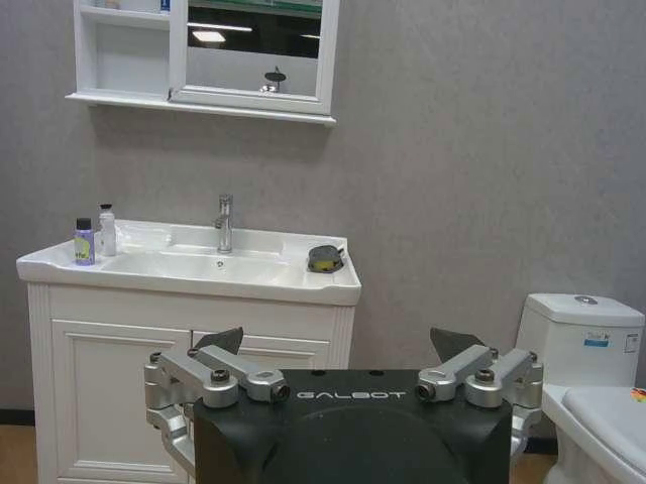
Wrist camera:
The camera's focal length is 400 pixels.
The camera sees the spot at pixel [96, 245] at a depth of 118 cm.
In camera coordinates, the spot at pixel [535, 120] has a depth of 129 cm.
Measured in 3D, the distance from the spot at pixel [51, 200] to the spot at pixel [598, 449] is 180 cm.
The spot at pixel [519, 227] has a depth from the camera of 135 cm.
Between the spot at pixel [598, 449] and the spot at pixel [479, 179], the one that lies farther from the camera is the spot at pixel [479, 179].
Between the spot at pixel [519, 227] and the spot at pixel [535, 120], the distance is 36 cm.
Measured from the camera, the spot at pixel [188, 98] is 115 cm away.
